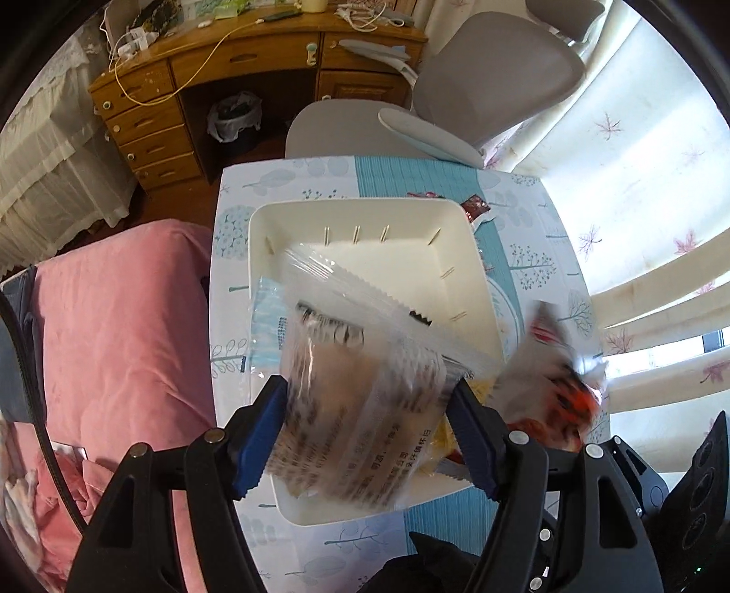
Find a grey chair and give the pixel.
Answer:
[493, 78]

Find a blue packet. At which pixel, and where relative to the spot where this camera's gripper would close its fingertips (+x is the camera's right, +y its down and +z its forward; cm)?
[269, 329], offset (-7.6, -1.9, 9.0)

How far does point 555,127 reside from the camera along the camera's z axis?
0.363 meters

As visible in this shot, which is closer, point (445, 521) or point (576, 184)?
point (445, 521)

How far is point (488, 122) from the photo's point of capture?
1.556 ft

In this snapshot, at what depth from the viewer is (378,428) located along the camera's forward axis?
0.353ft

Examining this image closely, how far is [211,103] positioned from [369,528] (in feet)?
5.195

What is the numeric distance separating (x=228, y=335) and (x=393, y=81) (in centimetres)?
100.2

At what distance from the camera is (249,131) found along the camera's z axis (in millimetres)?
1046

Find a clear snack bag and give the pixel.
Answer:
(361, 347)

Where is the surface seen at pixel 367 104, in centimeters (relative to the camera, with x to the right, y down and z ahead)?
(1.1, -68.0, 75.4)

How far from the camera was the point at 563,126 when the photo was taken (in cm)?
34.9

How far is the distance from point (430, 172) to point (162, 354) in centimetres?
57.4

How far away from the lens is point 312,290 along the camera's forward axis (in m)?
0.121

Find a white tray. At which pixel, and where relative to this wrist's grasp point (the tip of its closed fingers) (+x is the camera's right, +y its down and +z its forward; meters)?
(365, 215), offset (0.002, -0.145, 0.186)

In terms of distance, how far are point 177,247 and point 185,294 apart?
0.327 feet

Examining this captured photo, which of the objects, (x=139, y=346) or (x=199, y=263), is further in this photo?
(x=199, y=263)

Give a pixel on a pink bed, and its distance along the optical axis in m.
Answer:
[123, 329], 0.385 m

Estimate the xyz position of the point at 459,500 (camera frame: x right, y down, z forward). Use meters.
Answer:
(0.127, 0.253, 0.295)

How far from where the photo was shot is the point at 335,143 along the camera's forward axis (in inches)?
26.56

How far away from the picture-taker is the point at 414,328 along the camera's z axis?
119 millimetres

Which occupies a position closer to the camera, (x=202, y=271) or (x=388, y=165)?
(x=388, y=165)
